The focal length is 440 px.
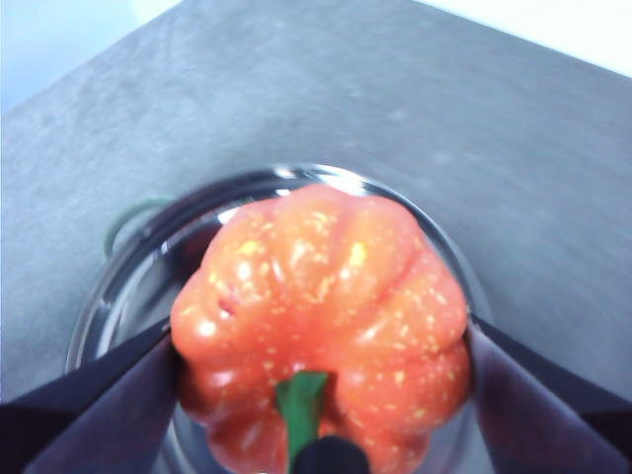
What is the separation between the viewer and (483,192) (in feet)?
1.458

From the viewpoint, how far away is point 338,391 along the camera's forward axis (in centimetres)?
10.8

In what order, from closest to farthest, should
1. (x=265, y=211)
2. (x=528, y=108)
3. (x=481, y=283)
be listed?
(x=265, y=211)
(x=481, y=283)
(x=528, y=108)

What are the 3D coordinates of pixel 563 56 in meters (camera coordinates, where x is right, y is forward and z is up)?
(0.286, 0.534, 0.214)

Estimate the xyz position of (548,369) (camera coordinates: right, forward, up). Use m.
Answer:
(0.049, 0.097, -0.029)

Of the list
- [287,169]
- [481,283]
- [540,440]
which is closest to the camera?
[540,440]

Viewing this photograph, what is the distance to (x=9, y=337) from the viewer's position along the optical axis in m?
0.416

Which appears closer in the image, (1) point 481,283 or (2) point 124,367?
(2) point 124,367

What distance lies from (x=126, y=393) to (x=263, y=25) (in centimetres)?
64.2

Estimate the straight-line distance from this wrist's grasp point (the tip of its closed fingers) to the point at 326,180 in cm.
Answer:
18.1

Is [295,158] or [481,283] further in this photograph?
[295,158]

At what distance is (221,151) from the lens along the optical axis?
51.3 centimetres

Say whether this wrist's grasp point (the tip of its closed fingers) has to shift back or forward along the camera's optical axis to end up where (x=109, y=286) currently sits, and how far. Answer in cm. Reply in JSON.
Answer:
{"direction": "forward", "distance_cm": 15.1}

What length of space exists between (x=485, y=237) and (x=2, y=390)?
1.487 ft

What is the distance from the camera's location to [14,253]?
1.536 feet

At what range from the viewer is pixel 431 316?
4.18 inches

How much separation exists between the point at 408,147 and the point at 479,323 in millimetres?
385

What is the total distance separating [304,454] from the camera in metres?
0.077

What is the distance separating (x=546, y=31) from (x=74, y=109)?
23.80 inches

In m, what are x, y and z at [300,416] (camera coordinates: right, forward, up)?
(-0.005, 0.097, -0.039)

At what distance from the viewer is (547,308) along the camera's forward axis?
1.232 feet

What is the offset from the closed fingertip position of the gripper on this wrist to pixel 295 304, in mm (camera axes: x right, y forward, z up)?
(-6, -31, 10)

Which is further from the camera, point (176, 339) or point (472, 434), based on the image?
point (472, 434)

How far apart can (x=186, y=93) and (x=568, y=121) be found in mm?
454

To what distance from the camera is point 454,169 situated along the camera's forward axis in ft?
1.521

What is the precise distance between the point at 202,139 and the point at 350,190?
0.292 meters

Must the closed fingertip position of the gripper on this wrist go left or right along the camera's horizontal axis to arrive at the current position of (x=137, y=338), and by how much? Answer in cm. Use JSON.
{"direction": "left", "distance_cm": 4.5}
